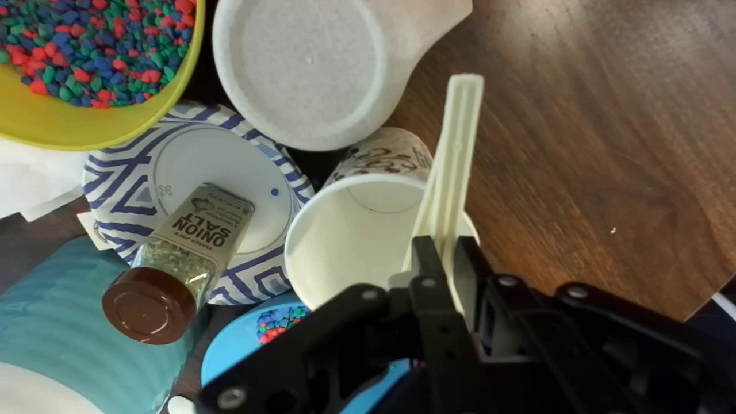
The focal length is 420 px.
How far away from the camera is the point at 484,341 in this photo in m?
0.133

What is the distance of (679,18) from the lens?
0.773ft

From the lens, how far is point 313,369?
95 mm

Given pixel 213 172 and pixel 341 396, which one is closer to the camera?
pixel 341 396

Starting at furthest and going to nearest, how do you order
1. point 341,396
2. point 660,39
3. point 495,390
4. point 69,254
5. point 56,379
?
point 69,254 → point 660,39 → point 56,379 → point 341,396 → point 495,390

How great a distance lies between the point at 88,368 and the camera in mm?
234

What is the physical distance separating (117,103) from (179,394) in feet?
0.991

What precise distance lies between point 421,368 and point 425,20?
126 millimetres

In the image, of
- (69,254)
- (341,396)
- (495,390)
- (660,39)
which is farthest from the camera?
(69,254)

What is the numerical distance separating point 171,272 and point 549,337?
0.632 ft

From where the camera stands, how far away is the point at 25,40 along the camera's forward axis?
0.226 metres

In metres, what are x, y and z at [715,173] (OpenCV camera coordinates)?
(0.225, -0.024, 0.276)

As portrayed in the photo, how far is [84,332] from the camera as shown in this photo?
9.70 inches

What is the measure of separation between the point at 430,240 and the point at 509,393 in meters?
0.080

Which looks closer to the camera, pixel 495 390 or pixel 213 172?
pixel 495 390

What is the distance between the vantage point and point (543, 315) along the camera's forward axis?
10.3cm

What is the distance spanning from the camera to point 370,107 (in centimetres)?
16.5

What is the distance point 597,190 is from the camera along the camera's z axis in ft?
0.934

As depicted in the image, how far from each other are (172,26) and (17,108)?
0.099 m

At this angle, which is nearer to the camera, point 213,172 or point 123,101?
point 123,101

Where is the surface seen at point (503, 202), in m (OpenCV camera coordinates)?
(0.092, -0.006, 0.292)

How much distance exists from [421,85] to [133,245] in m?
0.217

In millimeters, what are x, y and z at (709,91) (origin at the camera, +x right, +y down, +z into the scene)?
(202, -71, 253)
